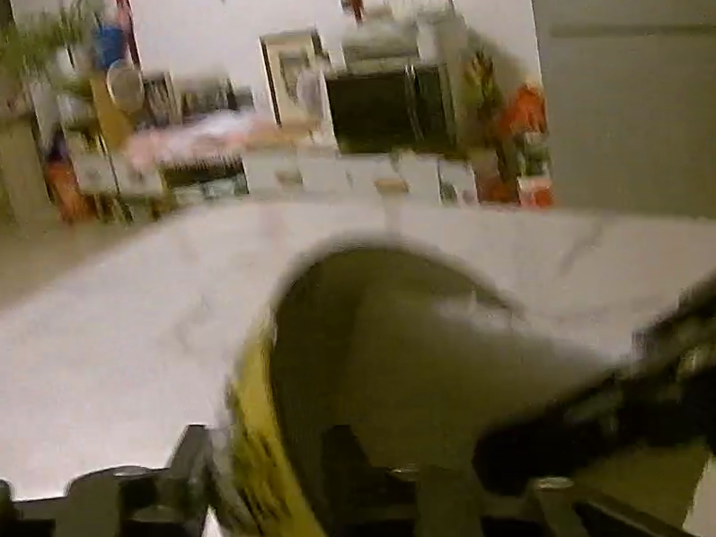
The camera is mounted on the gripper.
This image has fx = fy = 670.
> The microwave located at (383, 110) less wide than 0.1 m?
No
